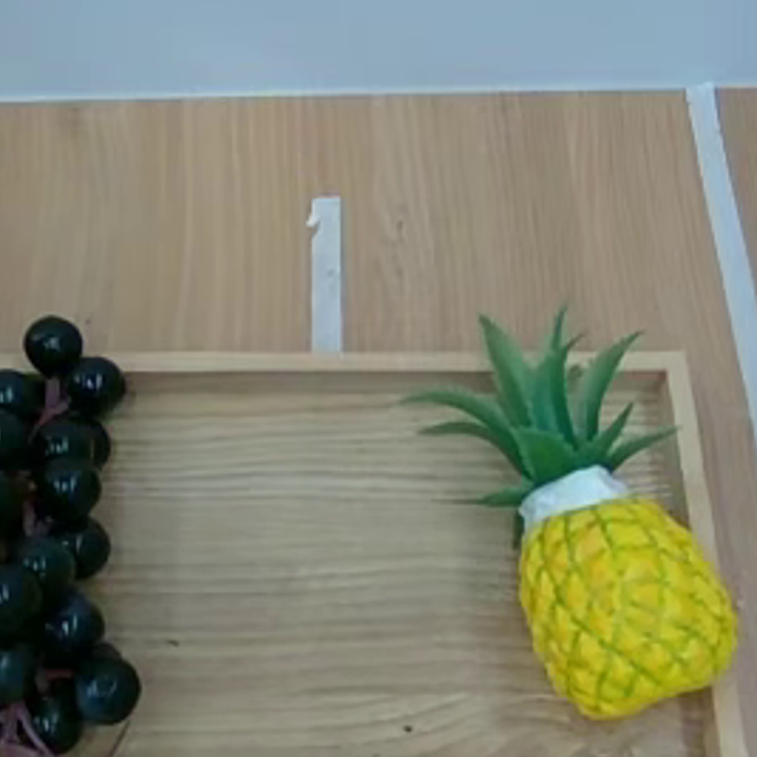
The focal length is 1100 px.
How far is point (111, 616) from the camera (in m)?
0.373
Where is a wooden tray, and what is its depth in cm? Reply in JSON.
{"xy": [304, 593], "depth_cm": 37.6}
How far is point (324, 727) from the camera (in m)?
0.357
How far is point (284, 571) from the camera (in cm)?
37.9
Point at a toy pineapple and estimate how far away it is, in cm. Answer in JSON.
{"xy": [627, 608], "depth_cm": 31.3}
